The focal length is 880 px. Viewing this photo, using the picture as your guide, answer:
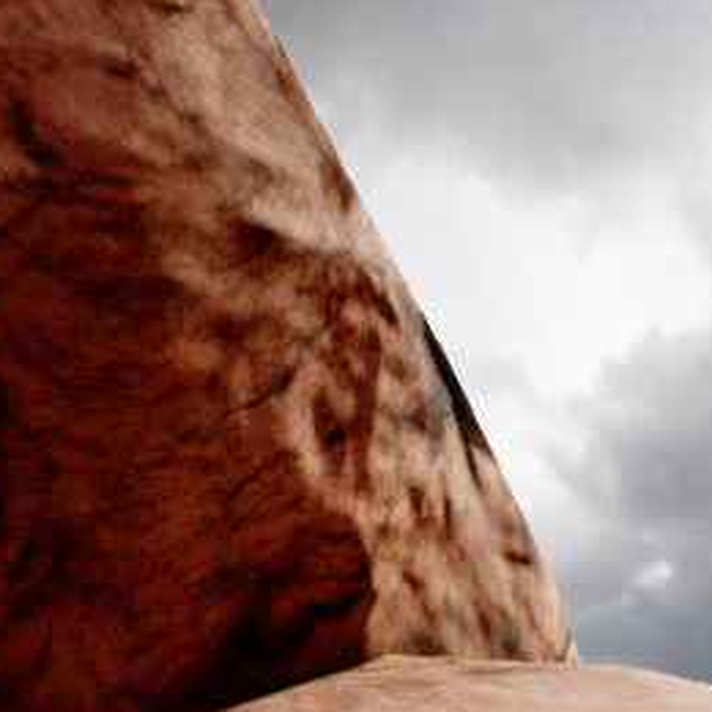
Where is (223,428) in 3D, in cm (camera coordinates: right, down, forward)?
(-96, 59, 667)

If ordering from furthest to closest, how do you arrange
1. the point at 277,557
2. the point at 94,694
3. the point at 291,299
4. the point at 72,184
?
the point at 291,299, the point at 277,557, the point at 72,184, the point at 94,694

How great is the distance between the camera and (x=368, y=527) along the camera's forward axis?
24.0 feet

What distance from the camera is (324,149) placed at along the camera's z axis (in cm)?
801

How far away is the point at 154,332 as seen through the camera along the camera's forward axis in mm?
6385

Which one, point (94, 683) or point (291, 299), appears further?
point (291, 299)

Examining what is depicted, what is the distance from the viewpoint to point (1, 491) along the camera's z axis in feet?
19.1

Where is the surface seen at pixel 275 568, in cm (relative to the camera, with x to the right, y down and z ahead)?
(-61, 169, 673)

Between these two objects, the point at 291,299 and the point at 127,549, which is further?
the point at 291,299

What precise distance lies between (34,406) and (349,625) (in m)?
2.83

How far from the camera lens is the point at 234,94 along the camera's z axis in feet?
24.9

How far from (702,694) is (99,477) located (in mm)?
4291

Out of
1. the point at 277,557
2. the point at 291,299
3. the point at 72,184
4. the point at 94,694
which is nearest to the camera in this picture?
the point at 94,694

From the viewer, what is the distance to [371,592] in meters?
7.05

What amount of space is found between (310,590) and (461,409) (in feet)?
9.89

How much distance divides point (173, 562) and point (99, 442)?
1001 millimetres

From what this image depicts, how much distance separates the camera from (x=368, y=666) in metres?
6.65

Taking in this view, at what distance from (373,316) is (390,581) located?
241 cm

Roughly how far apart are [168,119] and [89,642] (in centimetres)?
382

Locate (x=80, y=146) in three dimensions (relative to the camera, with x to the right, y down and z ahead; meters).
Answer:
(-1.79, -1.31, 6.44)

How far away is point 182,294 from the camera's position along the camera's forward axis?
21.7 ft

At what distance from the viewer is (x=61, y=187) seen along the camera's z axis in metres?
6.19

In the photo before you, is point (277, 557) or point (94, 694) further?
point (277, 557)
